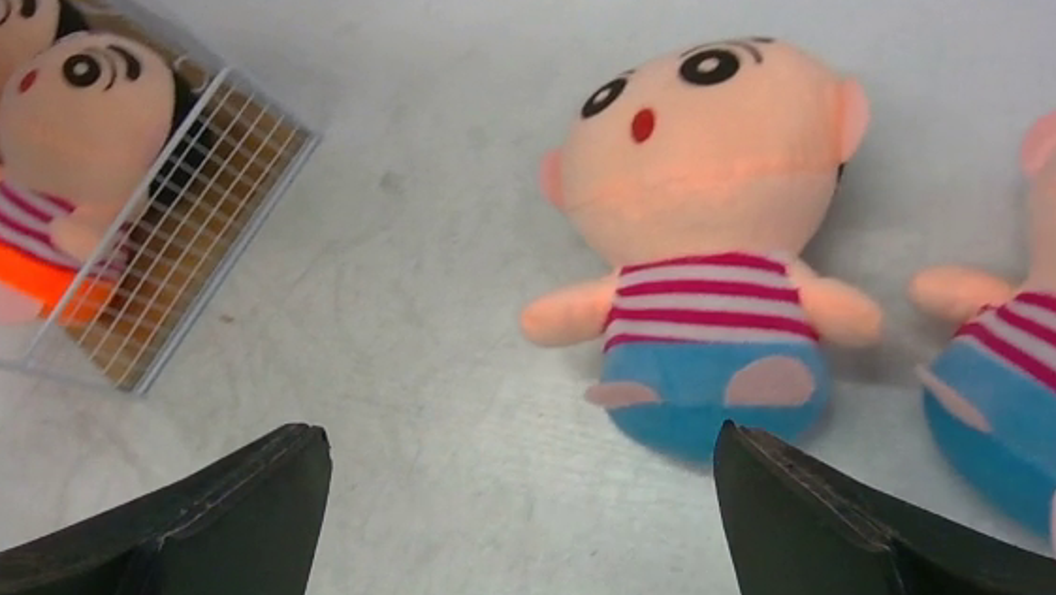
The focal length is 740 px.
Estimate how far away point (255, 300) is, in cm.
43.9
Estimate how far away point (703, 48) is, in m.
0.286
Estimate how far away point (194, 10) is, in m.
0.522
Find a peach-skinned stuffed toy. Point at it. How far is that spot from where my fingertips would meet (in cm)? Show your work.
Where the fingertips would meet: pixel (506, 432), depth: about 14.9 cm
Peach-skinned stuffed toy: pixel (695, 172), depth: about 26.5 cm
Ahead = object depth - fingertip depth = 26.5 - 14.9 = 11.6 cm
Right of the fingertips: about 6.5 cm
Down from the fingertips: about -7.8 cm
Distance = sqrt(ahead^2 + right^2 + down^2) = sqrt(11.6^2 + 6.5^2 + (-7.8)^2) = 15.4 cm
